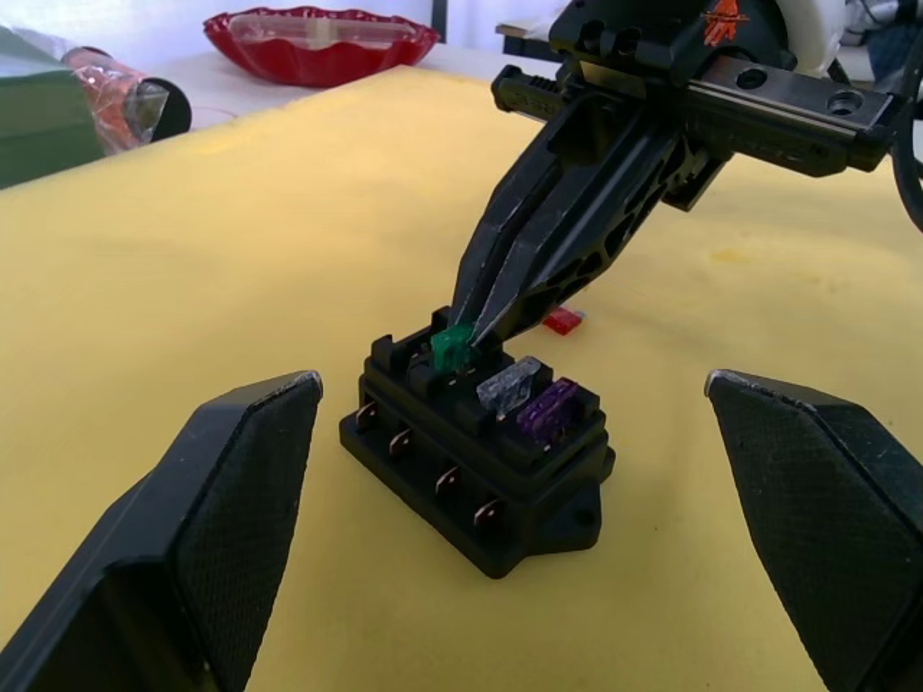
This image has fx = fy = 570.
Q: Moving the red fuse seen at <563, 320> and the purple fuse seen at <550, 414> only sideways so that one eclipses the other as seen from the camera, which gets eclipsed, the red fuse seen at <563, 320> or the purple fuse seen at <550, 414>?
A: the red fuse
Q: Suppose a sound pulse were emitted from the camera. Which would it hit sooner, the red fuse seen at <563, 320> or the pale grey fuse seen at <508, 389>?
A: the pale grey fuse
